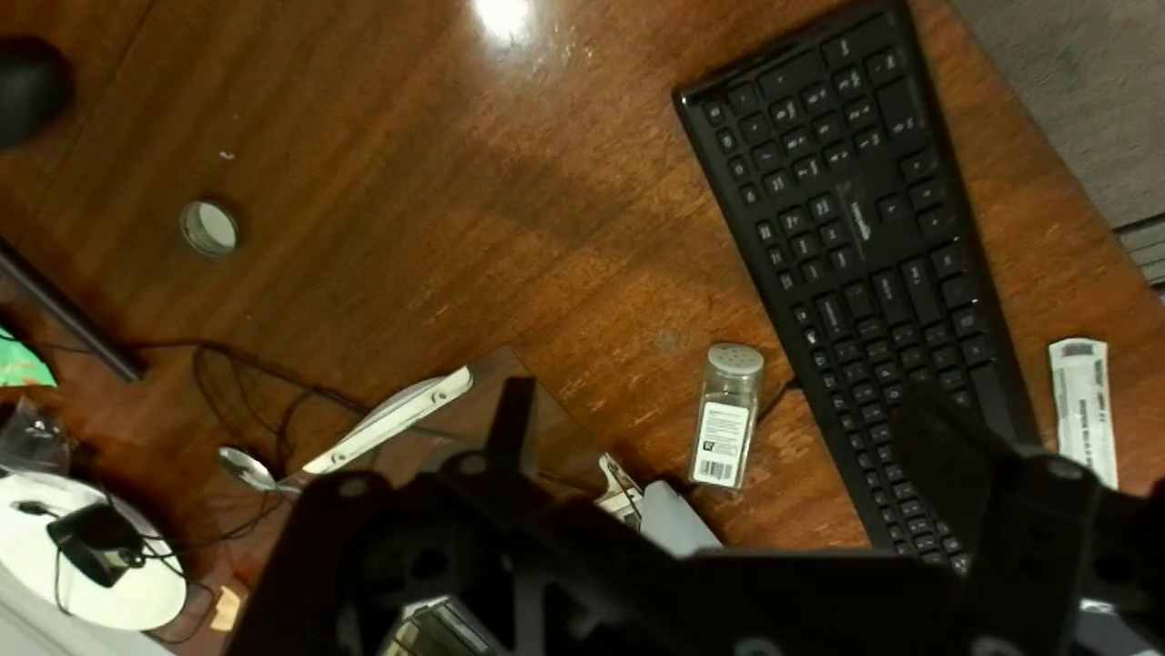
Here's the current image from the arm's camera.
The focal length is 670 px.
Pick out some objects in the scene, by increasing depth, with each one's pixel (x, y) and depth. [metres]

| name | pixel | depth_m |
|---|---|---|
| black keyboard | [825, 152] | 0.404 |
| black computer mouse | [36, 87] | 0.457 |
| clear glass shaker | [732, 384] | 0.469 |
| small round metal lid | [735, 359] | 0.478 |
| small round metal lid | [207, 226] | 0.516 |
| black stick | [35, 284] | 0.554 |
| green packet | [19, 365] | 0.611 |
| metal spoon | [244, 466] | 0.623 |
| white round plate | [149, 597] | 0.740 |

